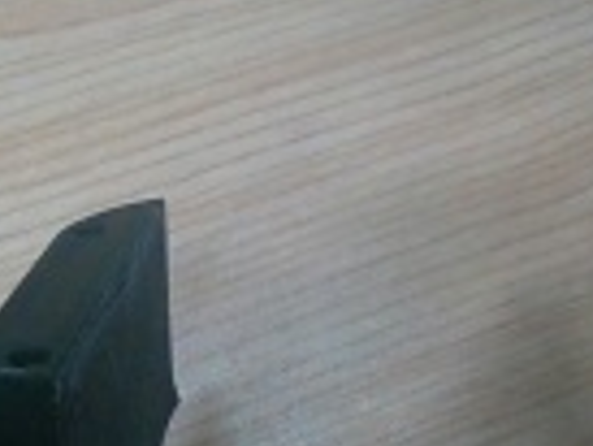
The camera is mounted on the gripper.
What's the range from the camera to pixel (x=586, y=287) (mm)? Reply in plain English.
Seen from the camera, pixel (x=586, y=287) lies at a depth of 123 millimetres.
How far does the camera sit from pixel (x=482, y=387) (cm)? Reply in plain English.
Pixel (x=482, y=387) has a depth from the camera of 11.6 centimetres.
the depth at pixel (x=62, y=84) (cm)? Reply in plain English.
In this image, the depth of pixel (x=62, y=84) is roughly 14.5 centimetres.
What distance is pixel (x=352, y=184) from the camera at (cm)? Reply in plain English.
From the viewpoint of this photo, pixel (x=352, y=184) is 13.3 centimetres away.
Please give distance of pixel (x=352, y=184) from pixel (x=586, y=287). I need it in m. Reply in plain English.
The vector from pixel (x=352, y=184) to pixel (x=586, y=287) has a length of 0.035 metres.
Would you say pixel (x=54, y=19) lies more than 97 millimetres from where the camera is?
yes
